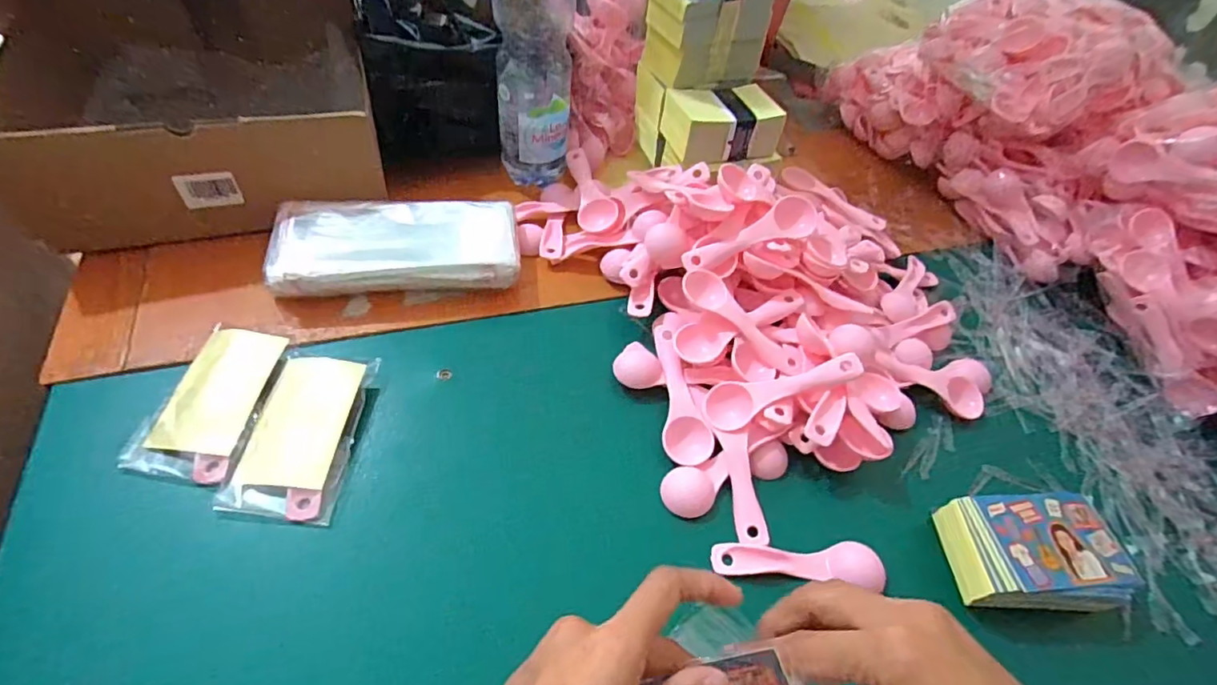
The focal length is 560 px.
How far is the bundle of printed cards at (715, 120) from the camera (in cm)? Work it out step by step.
Opposite edges: (659, 128), (787, 119)
Real size: about 11.7 cm
Size in pixels = sqrt((787 - 659)^2 + (128 - 119)^2) = 128 px
Depth = focal length * real size / size in pixels = 560 * 11.7 / 128 = 51.2 cm
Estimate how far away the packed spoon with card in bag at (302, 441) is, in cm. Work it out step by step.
Opposite edges: (320, 357), (269, 517)
Real size: about 11.3 cm
Size in pixels = sqrt((320 - 269)^2 + (517 - 357)^2) = 168 px
Depth = focal length * real size / size in pixels = 560 * 11.3 / 168 = 37.7 cm
